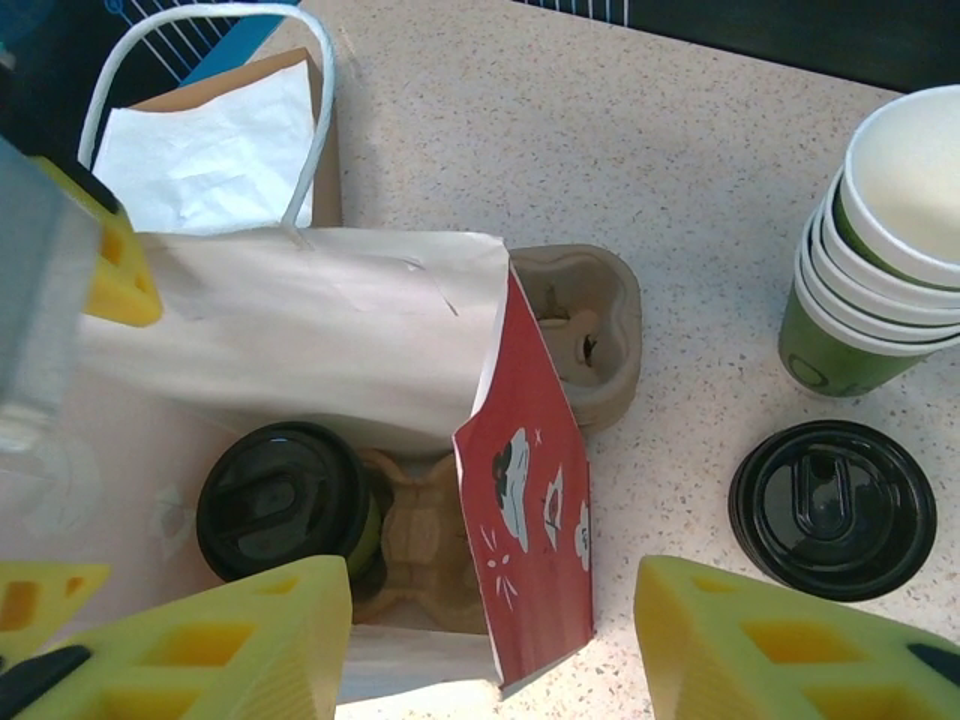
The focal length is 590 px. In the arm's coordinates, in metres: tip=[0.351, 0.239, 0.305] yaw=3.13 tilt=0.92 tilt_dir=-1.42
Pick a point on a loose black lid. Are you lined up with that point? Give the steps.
Loose black lid: pixel (834, 509)
Going straight down, the gripper lands at: (580, 620)
Offset right in the image ~ 0.134 m
Offset up in the image ~ 0.053 m
Image right, in the arm's axes = (cos(yaw), sin(yaw)) = (cos(3.13), sin(3.13)) = (-1.000, 0.012)
Image up, in the arm's axes = (-sin(yaw), cos(yaw)) = (-0.012, -1.000)
Move = offset right * image right + offset up * image up = 0.134 * (-1.000, 0.012) + 0.053 * (-0.012, -1.000) = (-0.135, -0.051) m
Target = tip + move = (0.351, 0.239) + (-0.135, -0.051) = (0.216, 0.188) m
Length of the move = sqrt((-0.135)**2 + (-0.051)**2) = 0.144 m
Lined up (within 0.02 m)? 0.144 >= 0.02, so no
